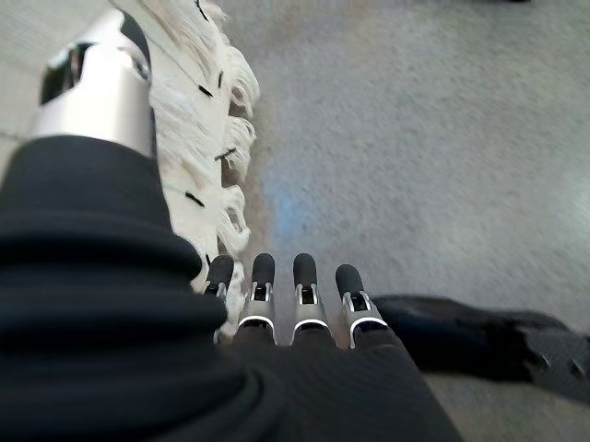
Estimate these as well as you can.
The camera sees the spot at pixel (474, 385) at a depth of 0.25 m.
